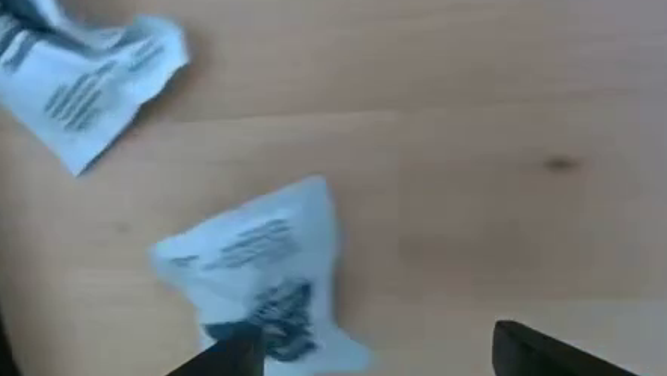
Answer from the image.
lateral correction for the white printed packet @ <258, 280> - Left
